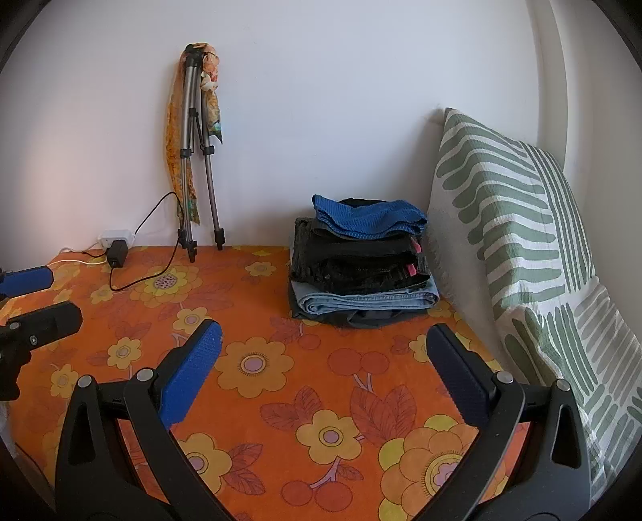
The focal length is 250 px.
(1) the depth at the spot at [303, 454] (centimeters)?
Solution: 18.5
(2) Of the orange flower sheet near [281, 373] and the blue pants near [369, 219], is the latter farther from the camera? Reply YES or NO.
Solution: YES
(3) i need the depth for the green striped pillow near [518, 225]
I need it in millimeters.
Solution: 380
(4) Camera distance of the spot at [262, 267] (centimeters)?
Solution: 52.4
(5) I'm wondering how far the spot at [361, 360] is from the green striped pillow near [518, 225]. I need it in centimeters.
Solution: 40.2
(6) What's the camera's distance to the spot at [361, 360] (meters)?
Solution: 0.312
